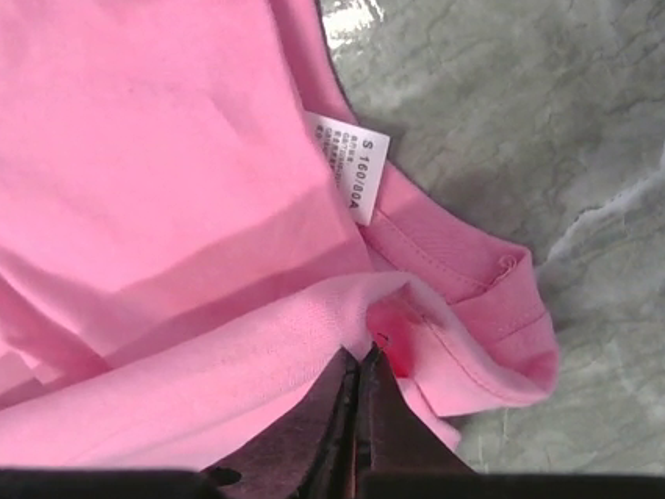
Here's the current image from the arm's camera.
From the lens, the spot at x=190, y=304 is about 9.2 in away.
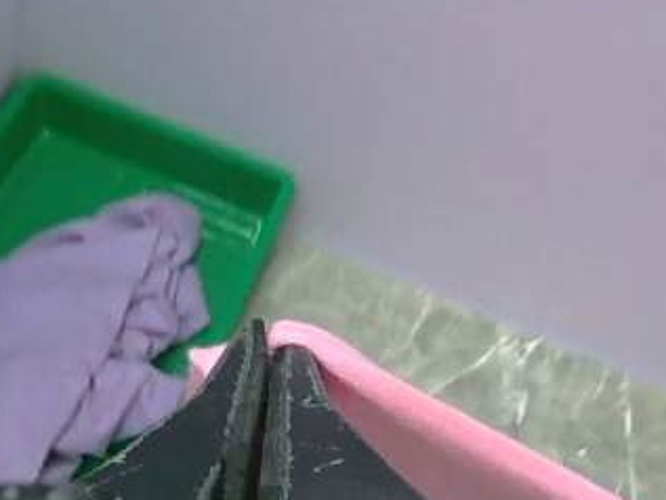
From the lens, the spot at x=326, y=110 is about 25.0 in away.
